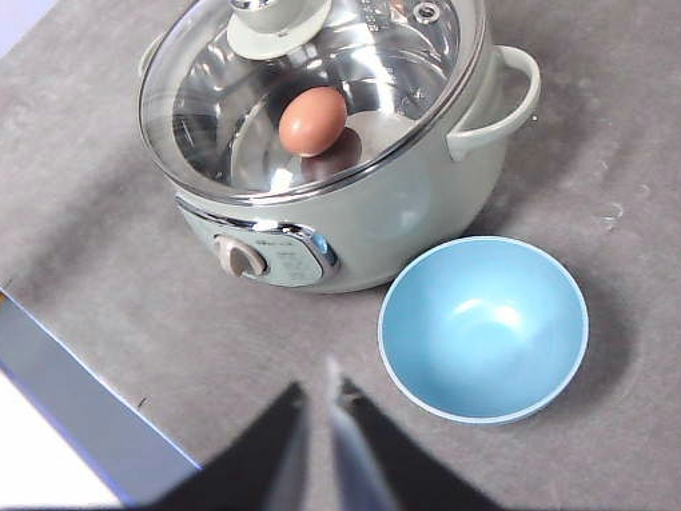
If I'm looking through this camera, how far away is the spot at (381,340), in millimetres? The spot at (381,340) sits about 377 mm away.
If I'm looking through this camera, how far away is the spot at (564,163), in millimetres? The spot at (564,163) sits about 456 mm away.
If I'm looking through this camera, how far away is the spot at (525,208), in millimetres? The spot at (525,208) sits about 447 mm away.
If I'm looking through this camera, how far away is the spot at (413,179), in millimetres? The spot at (413,179) sits about 354 mm away.
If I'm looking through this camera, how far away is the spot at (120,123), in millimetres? The spot at (120,123) sits about 647 mm away.
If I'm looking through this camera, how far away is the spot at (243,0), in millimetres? The spot at (243,0) sits about 356 mm away.
